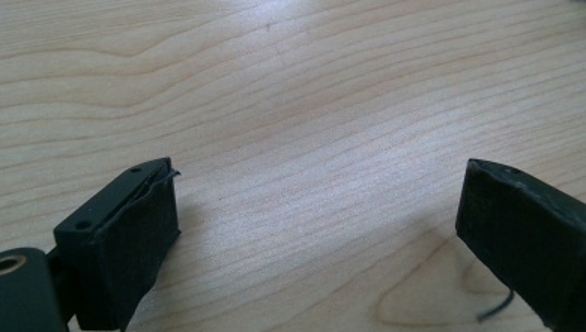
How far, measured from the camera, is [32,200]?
10.3cm

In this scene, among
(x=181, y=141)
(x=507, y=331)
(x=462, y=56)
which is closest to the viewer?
(x=507, y=331)

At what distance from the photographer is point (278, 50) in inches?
5.36

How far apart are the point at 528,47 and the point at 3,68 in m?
0.218

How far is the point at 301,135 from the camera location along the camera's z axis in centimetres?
11.8

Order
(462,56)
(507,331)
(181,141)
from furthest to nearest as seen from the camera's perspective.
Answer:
(462,56) > (181,141) > (507,331)

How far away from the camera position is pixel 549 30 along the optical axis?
0.149 meters

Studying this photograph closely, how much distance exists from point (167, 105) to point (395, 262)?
97 millimetres

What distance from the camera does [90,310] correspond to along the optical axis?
6.1 cm

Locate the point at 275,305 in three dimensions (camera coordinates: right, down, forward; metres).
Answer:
(-0.005, 0.040, 0.093)

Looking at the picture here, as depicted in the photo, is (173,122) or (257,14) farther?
(257,14)

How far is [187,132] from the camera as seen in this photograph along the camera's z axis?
11.7cm

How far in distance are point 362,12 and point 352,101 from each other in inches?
1.99

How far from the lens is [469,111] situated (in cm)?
12.7

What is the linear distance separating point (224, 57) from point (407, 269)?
0.104 metres

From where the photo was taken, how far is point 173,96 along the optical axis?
12.3cm

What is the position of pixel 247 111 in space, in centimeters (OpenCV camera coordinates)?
(-1.7, -2.0, 12.2)

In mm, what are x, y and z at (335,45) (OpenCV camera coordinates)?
(18, -51, 139)

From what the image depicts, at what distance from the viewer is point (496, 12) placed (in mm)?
152

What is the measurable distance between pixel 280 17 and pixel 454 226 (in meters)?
0.110

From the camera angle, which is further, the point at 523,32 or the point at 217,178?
the point at 523,32

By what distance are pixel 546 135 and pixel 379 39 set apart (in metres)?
0.074

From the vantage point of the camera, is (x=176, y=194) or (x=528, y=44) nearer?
(x=176, y=194)
